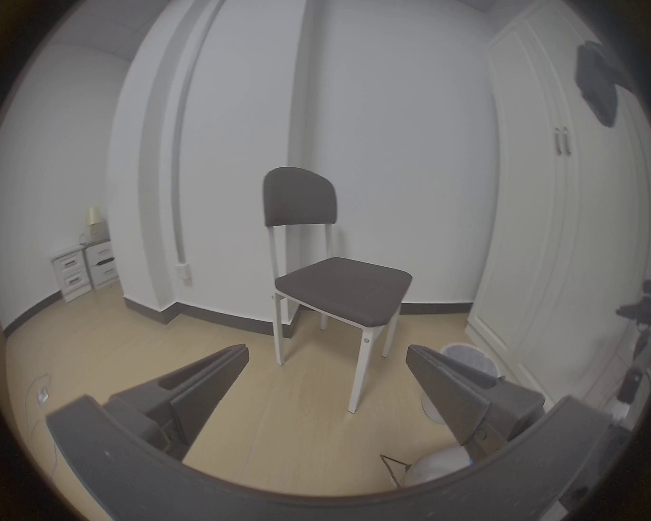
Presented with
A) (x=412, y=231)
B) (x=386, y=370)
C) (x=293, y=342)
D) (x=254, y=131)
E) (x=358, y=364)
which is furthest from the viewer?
(x=412, y=231)

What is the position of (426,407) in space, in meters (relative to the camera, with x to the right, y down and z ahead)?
(0.378, 0.545, 0.467)

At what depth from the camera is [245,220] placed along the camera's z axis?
720 millimetres

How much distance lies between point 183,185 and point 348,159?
869 millimetres

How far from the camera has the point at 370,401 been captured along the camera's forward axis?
0.538 meters

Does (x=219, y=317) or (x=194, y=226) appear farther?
(x=219, y=317)

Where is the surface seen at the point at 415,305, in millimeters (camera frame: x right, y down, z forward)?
(611, 305, 1077)

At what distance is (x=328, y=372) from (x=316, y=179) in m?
0.802

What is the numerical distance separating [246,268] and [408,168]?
39.02 inches

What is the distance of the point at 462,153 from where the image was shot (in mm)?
751

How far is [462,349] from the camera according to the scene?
486 mm

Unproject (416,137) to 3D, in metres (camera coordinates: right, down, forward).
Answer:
(0.501, -0.675, 0.767)

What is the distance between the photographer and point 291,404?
0.518 metres

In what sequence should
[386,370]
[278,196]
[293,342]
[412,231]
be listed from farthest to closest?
[412,231] → [293,342] → [386,370] → [278,196]

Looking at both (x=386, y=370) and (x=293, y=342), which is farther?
(x=293, y=342)

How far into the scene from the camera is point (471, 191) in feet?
2.674

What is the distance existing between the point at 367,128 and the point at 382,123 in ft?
0.299

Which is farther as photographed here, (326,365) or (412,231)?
(412,231)

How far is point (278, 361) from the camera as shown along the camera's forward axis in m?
0.696

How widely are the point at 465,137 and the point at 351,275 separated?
108.3cm

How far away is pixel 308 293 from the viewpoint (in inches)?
18.44

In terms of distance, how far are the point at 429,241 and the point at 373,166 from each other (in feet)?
1.764

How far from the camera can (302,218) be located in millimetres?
606
